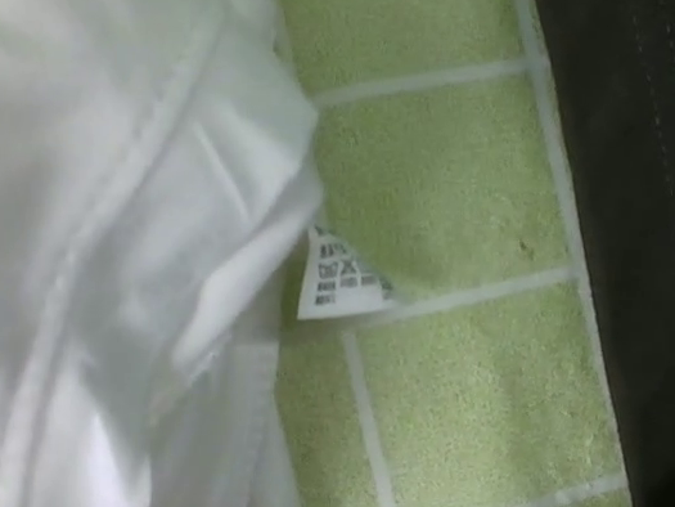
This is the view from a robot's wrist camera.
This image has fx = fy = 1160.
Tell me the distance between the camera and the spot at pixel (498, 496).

Roughly 213 millimeters

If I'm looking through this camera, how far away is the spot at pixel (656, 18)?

Roughly 214 millimeters

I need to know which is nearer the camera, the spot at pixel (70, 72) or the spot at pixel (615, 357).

The spot at pixel (70, 72)

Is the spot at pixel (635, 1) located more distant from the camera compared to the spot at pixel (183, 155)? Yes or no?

Yes

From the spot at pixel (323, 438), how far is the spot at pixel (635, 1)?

Roughly 98 millimeters

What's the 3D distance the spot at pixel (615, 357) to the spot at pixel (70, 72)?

Roughly 116 millimeters

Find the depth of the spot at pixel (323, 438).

Roughly 214 millimeters

